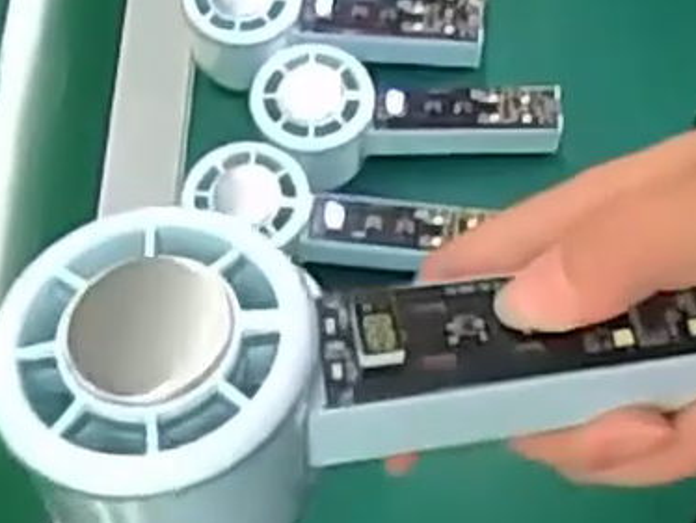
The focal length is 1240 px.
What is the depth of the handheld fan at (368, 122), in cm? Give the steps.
Opposite edges: (248, 98), (556, 152)
True size ≈ 15.6 cm
Size in the image = √((556 − 248)² + (152 − 98)²) = 313 px
Depth = focal length × true size ÷ size in the image = 1240 × 15.6 ÷ 313 = 61.8 cm
